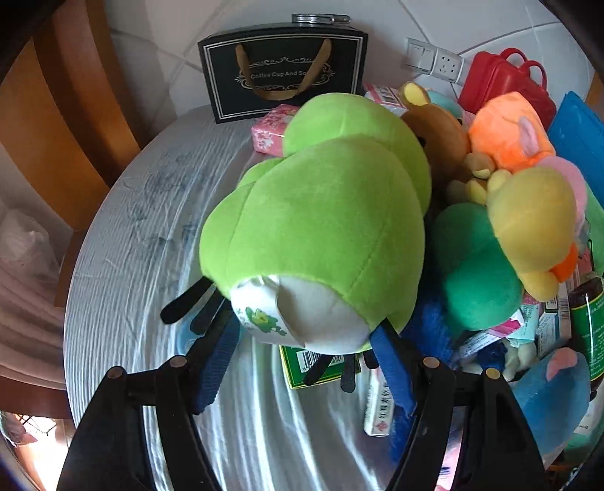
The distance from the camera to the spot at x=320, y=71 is 30cm.
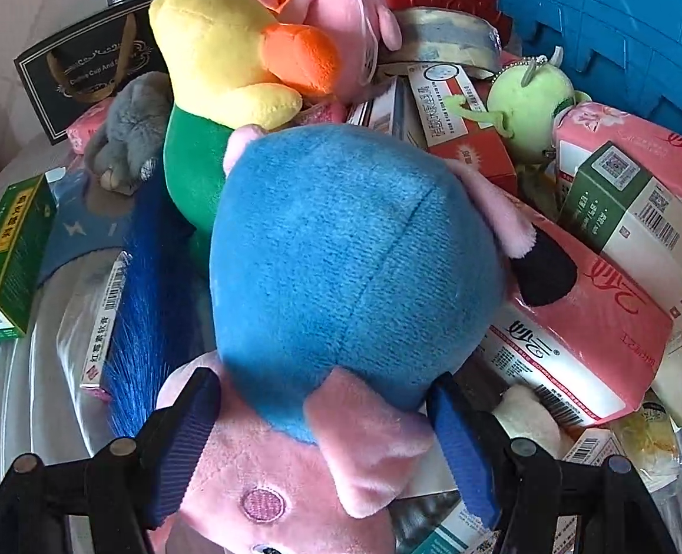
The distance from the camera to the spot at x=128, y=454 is 7cm.
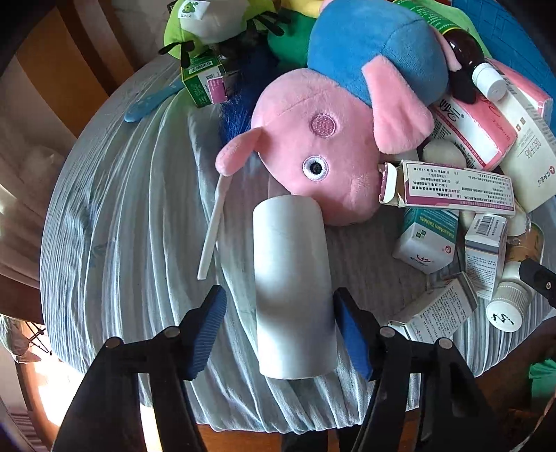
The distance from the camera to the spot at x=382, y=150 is 10cm.
